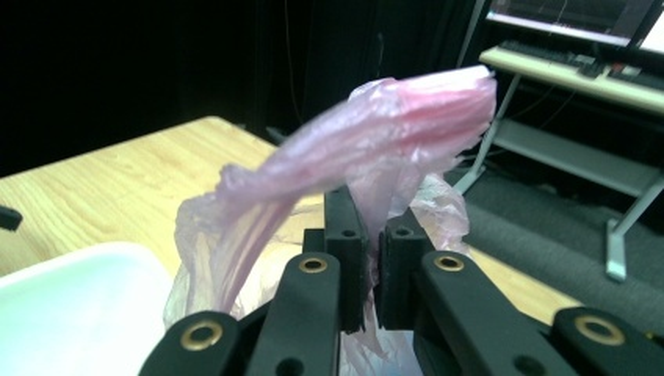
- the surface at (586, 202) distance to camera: 1.991 meters
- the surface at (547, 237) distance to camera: 1.701 meters
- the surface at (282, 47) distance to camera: 1.571 meters
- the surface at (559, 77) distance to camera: 1.316 meters
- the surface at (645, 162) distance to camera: 1.657 meters
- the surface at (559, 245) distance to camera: 1.661 meters
